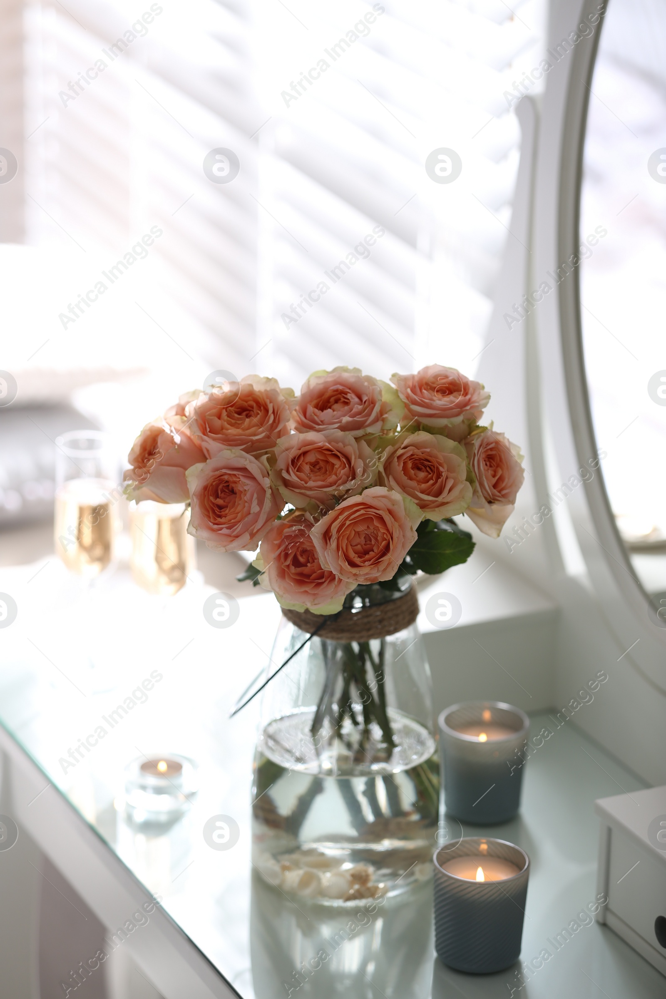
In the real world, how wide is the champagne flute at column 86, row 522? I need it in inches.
Maybe 2.2 in.
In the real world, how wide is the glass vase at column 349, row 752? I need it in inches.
Maybe 4.8 in.
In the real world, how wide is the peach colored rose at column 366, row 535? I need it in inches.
Maybe 2.6 in.
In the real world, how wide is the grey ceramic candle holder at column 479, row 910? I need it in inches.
Maybe 2.3 in.
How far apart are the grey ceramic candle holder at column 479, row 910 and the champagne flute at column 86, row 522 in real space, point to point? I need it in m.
Somewhere around 0.530 m.
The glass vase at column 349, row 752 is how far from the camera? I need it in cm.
108.1 cm, roughly.
